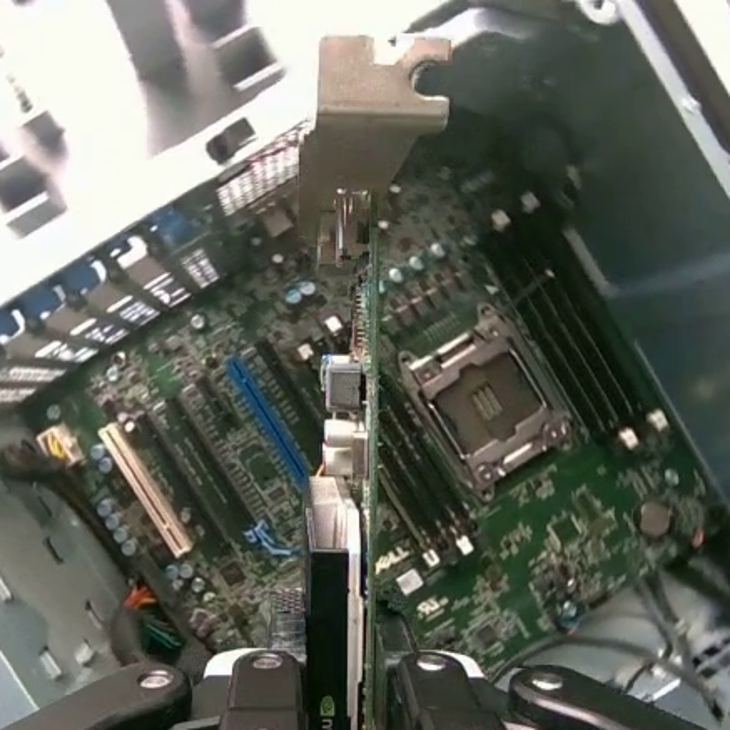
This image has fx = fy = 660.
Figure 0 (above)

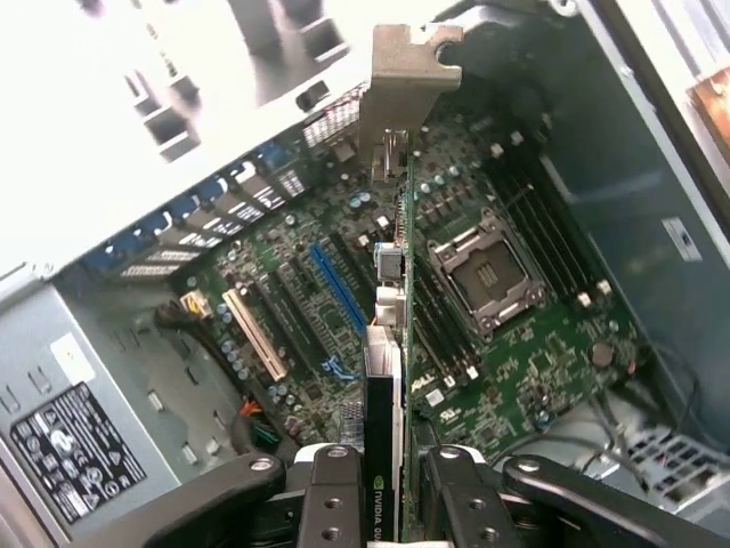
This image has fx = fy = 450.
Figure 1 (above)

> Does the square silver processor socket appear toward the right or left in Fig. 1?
Right
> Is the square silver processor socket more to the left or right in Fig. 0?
Right
